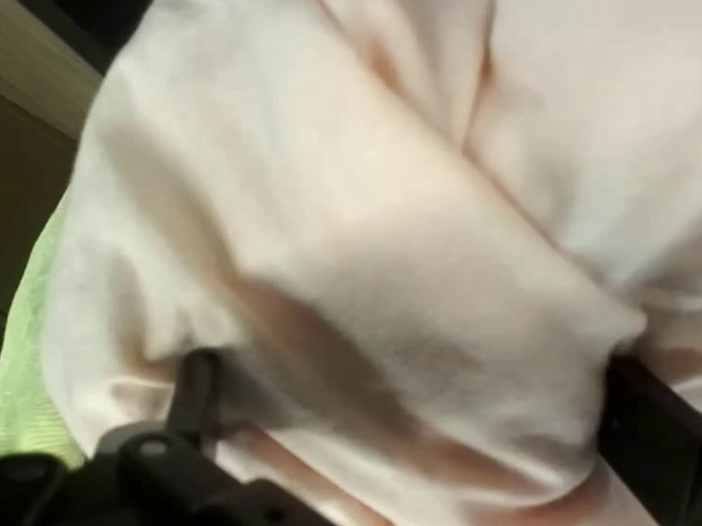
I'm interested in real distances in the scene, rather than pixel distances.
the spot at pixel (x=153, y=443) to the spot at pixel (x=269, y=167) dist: 5.5 cm
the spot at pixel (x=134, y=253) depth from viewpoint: 14.3 cm
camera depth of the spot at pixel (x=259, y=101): 13.0 cm
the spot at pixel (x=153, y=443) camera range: 11.2 cm
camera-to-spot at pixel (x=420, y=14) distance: 12.3 cm
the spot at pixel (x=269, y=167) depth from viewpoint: 13.2 cm
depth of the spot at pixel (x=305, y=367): 14.5 cm
